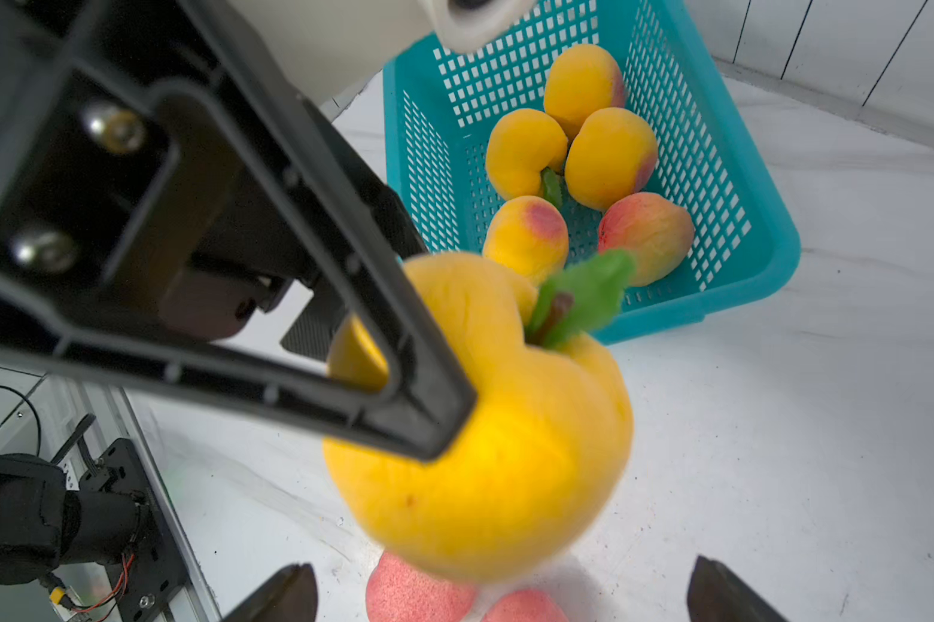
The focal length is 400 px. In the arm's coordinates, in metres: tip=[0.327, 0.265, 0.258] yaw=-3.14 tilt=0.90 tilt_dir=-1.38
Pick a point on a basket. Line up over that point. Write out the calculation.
Basket: at (785, 258)
Spot straight below the gripper: (500, 588)
Offset right in the picture ≈ 0.142 m
Offset up in the picture ≈ 0.156 m
Picture right, in the arm's axes = (cos(yaw), sin(yaw)) = (cos(-3.14), sin(-3.14)) = (-1.000, -0.002)
Picture up, in the arm's axes = (-sin(yaw), cos(yaw)) = (0.002, -1.000)
Move = offset right × picture right + offset up × picture up = 0.142 × (-1.000, -0.002) + 0.156 × (0.002, -1.000) = (-0.142, -0.156) m
New position = tip + move = (0.327, 0.265) + (-0.142, -0.156) = (0.185, 0.109) m
Length of the move = √((-0.142)² + (-0.156)²) = 0.211 m
Lined up already (within 0.02 m)? 0.211 ≥ 0.02, so no
